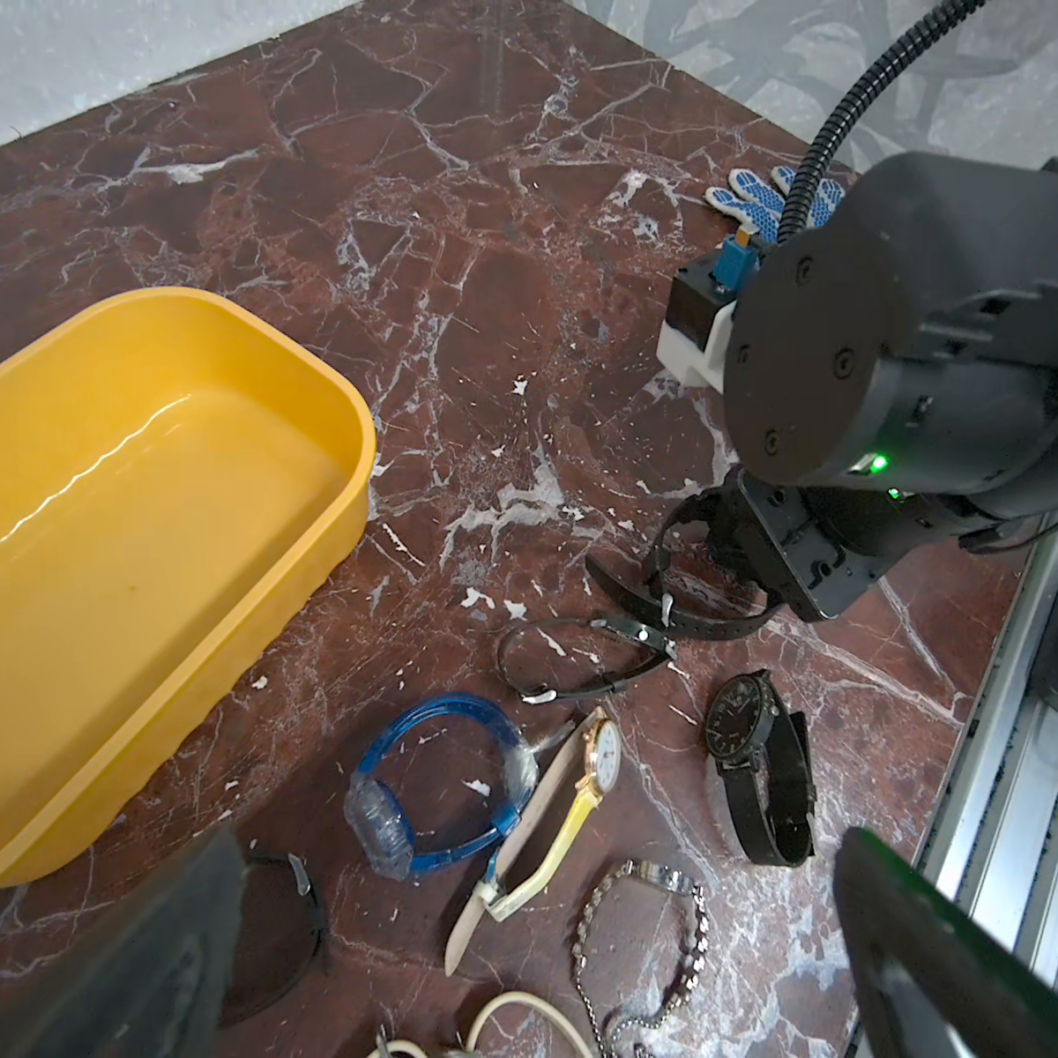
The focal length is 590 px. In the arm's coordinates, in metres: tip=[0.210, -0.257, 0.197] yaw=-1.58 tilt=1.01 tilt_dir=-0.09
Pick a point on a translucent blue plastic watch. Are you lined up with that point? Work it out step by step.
Translucent blue plastic watch: pixel (431, 789)
Where the gripper would land if lowered straight down: (490, 886)
Offset right in the image ≈ -0.028 m
Offset up in the image ≈ 0.037 m
Image right, in the arm's axes = (cos(yaw), sin(yaw)) = (cos(-1.58), sin(-1.58)) = (-0.009, -1.000)
Image up, in the arm's axes = (-sin(yaw), cos(yaw)) = (1.000, -0.009)
Move = offset right × image right + offset up × image up = -0.028 × (-0.009, -1.000) + 0.037 × (1.000, -0.009) = (0.037, 0.028) m
Target = tip + move = (0.210, -0.257) + (0.037, 0.028) = (0.247, -0.229) m
Distance to move = √(0.037² + 0.028²) = 0.046 m
Lined up (within 0.02 m)? 0.046 ≥ 0.02, so no
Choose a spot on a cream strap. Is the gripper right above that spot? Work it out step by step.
Cream strap: pixel (570, 797)
Where the gripper would land if lowered straight down: (490, 886)
Offset right in the image ≈ 0.037 m
Offset up in the image ≈ 0.034 m
Image right, in the arm's axes = (cos(yaw), sin(yaw)) = (cos(-1.58), sin(-1.58)) = (-0.009, -1.000)
Image up, in the arm's axes = (-sin(yaw), cos(yaw)) = (1.000, -0.009)
Move = offset right × image right + offset up × image up = 0.037 × (-0.009, -1.000) + 0.034 × (1.000, -0.009) = (0.034, -0.037) m
Target = tip + move = (0.210, -0.257) + (0.034, -0.037) = (0.244, -0.294) m
Distance to move = √(0.034² + (-0.037)²) = 0.050 m
Lined up (within 0.02 m)? 0.050 ≥ 0.02, so no
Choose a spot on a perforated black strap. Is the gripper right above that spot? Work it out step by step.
Perforated black strap: pixel (698, 625)
Where the gripper would land if lowered straight down: (490, 886)
Offset right in the image ≈ 0.108 m
Offset up in the image ≈ 0.115 m
Image right, in the arm's axes = (cos(yaw), sin(yaw)) = (cos(-1.58), sin(-1.58)) = (-0.009, -1.000)
Image up, in the arm's axes = (-sin(yaw), cos(yaw)) = (1.000, -0.009)
Move = offset right × image right + offset up × image up = 0.108 × (-0.009, -1.000) + 0.115 × (1.000, -0.009) = (0.114, -0.109) m
Target = tip + move = (0.210, -0.257) + (0.114, -0.109) = (0.324, -0.366) m
Distance to move = √(0.114² + (-0.109)²) = 0.158 m
Lined up (within 0.02 m)? 0.158 ≥ 0.02, so no
